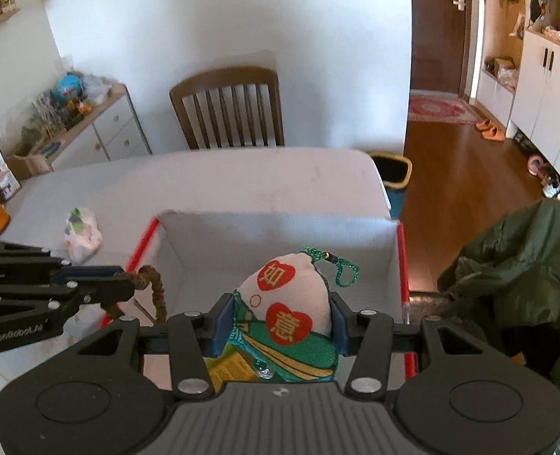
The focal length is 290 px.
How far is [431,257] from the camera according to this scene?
1254 millimetres

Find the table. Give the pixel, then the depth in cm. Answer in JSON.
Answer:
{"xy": [224, 178], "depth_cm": 55.2}

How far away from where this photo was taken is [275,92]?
1.033 metres

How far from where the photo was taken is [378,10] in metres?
0.859

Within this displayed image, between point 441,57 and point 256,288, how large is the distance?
3049 mm

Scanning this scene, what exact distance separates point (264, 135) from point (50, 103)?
3.470 feet

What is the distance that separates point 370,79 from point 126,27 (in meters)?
1.106

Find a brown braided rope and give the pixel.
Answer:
(153, 285)

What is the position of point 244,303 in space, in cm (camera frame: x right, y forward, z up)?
(-1.6, 13.3, -3.5)

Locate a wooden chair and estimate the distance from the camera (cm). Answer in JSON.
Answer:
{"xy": [230, 108], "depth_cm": 116.4}

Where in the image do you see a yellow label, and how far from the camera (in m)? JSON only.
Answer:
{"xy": [231, 368], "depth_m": 0.273}

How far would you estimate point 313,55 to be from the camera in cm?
104.4

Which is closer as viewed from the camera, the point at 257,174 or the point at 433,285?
the point at 257,174

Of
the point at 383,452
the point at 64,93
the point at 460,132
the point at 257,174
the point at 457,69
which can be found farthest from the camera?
the point at 457,69

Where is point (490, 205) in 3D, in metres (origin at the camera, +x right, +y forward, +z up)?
(1.237, 1.410, 0.131)

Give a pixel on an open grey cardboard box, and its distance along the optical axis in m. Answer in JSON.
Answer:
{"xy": [274, 226], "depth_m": 0.319}

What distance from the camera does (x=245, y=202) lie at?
1.625 ft

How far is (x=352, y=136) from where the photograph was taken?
4.261 feet

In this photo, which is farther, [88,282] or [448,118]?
[448,118]

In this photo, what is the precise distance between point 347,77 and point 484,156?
4.470 ft

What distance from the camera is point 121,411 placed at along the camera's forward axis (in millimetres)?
43

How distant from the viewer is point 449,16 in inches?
72.47

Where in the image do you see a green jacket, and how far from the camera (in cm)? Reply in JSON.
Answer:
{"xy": [527, 273], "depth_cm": 42.2}
